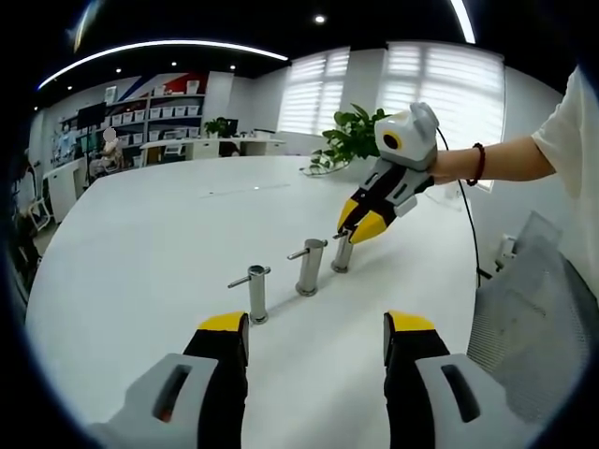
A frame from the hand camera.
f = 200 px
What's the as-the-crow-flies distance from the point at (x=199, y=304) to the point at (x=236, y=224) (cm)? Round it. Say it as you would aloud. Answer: Nineteen centimetres
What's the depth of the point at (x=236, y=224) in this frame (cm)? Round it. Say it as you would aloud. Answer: Thirty-four centimetres
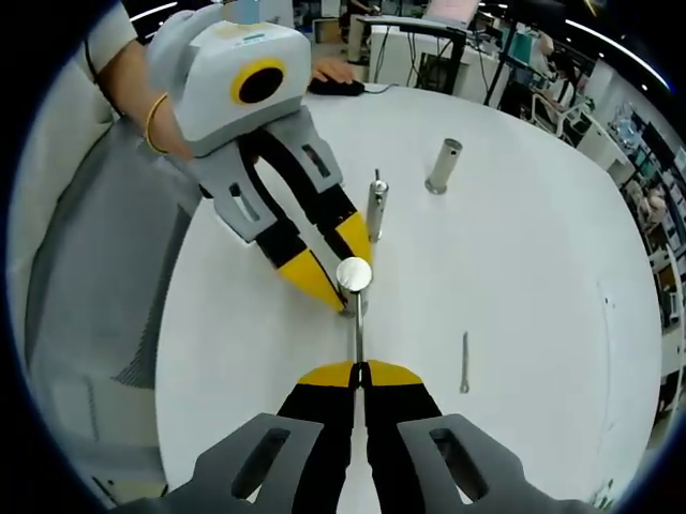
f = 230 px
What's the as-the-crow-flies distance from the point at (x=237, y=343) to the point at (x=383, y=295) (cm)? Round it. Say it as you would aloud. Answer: Thirteen centimetres
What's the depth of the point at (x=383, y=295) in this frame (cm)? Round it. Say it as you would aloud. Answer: Eighteen centimetres
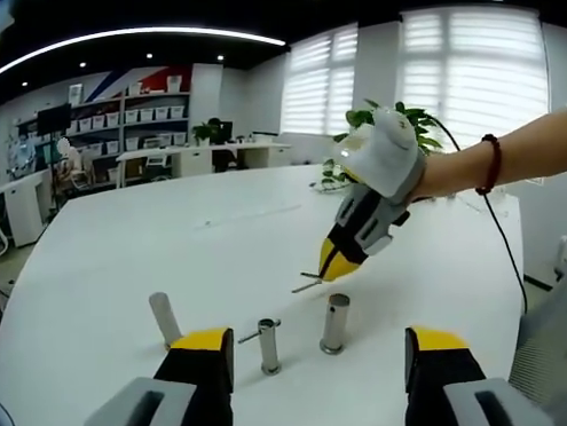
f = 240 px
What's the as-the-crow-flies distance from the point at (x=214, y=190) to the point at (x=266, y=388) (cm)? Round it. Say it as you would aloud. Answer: Seventy-one centimetres
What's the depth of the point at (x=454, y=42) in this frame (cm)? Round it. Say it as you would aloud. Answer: One hundred fifty-seven centimetres
